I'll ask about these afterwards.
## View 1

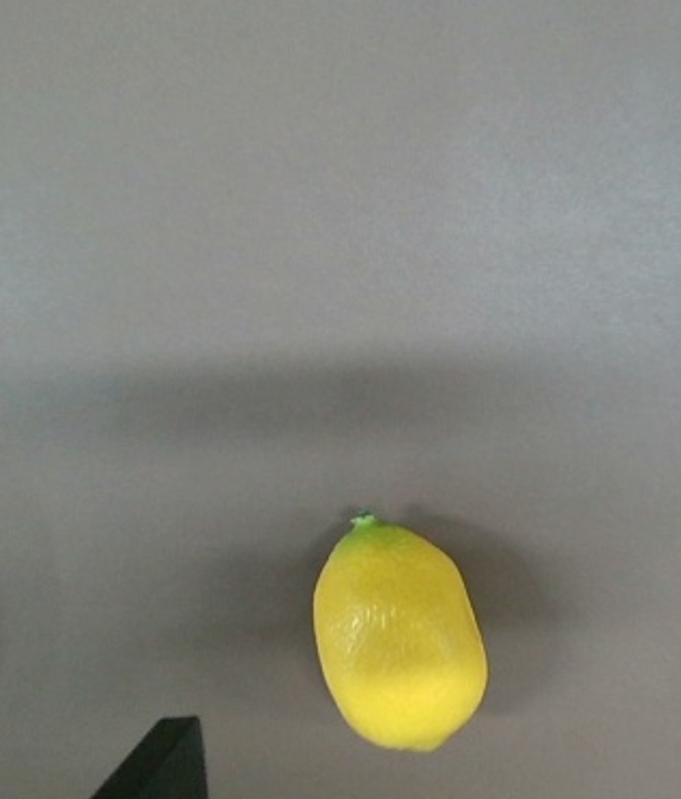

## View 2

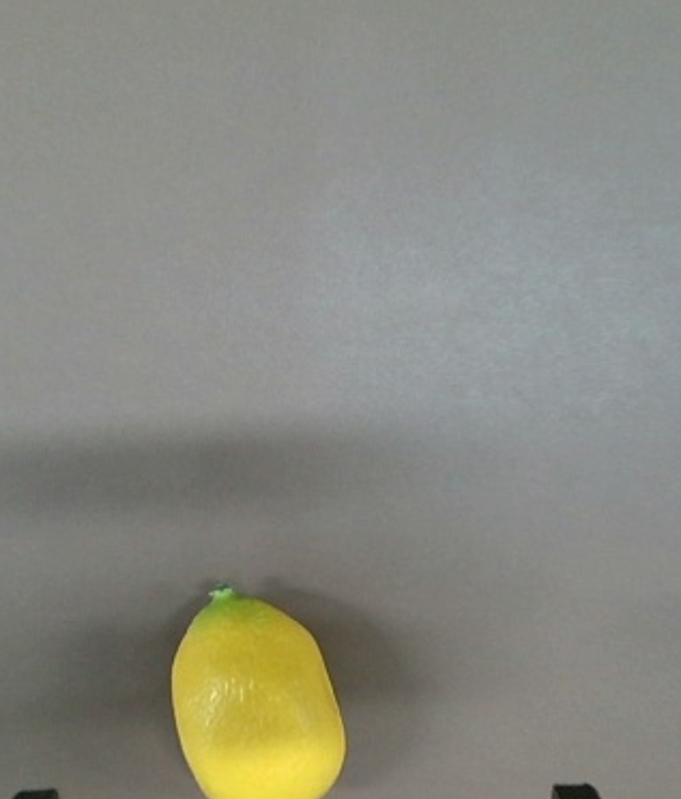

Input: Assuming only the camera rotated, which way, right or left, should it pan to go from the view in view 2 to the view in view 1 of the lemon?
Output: Left
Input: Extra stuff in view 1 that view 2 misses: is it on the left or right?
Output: Left
